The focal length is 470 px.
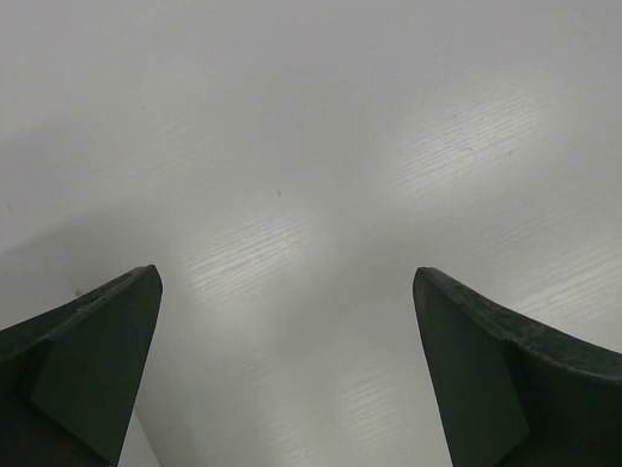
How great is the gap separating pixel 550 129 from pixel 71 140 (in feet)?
1.186

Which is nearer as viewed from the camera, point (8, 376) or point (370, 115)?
point (8, 376)

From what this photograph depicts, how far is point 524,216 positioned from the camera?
0.340 meters

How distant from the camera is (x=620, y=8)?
0.346 m

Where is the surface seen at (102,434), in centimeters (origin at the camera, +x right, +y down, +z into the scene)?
(-5.0, 4.8, 11.0)

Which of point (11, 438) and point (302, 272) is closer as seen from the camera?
point (11, 438)

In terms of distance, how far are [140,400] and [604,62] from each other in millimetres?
423

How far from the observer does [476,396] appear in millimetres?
100

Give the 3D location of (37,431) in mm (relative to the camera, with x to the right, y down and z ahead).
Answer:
(-49, 36, 84)

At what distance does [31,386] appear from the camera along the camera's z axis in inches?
3.21

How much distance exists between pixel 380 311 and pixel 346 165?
11.0 cm

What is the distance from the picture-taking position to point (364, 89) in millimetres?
350

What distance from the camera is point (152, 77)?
0.356 metres

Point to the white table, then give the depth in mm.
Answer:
(300, 110), 351 mm

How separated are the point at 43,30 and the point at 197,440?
0.336 metres

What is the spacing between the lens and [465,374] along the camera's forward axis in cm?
10.6

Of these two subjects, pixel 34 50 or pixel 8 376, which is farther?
pixel 34 50

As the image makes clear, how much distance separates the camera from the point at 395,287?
1.117ft
